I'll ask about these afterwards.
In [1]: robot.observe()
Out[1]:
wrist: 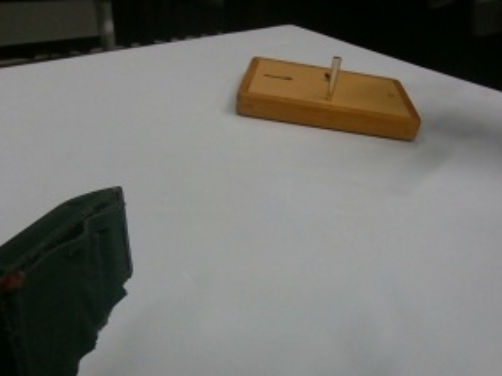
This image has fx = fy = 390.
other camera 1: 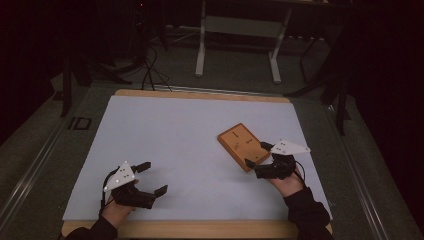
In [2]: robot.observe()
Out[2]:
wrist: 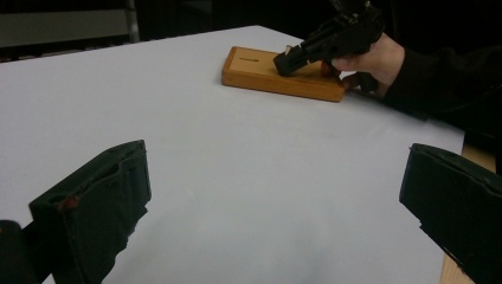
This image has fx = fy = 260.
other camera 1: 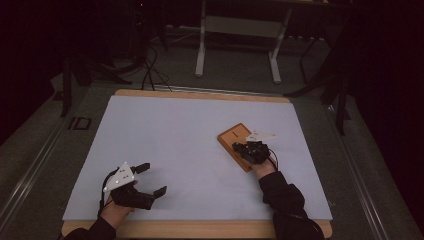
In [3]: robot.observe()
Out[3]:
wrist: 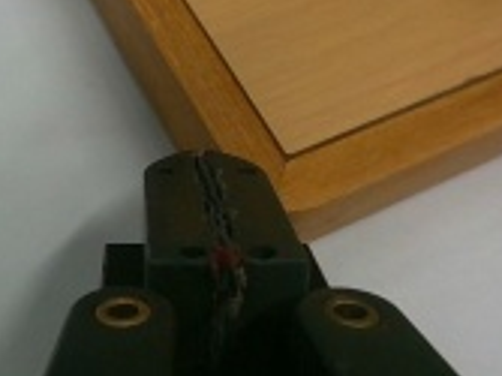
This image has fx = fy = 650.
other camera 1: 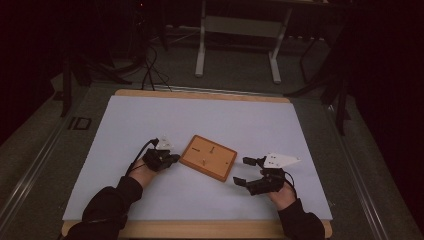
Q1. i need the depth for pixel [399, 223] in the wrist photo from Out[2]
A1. 19.9 cm

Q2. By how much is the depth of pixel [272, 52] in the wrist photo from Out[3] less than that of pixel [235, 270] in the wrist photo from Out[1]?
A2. 8.6 cm

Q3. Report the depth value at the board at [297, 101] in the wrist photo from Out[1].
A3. 34.0 cm

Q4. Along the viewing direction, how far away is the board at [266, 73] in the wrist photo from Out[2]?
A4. 35.2 cm

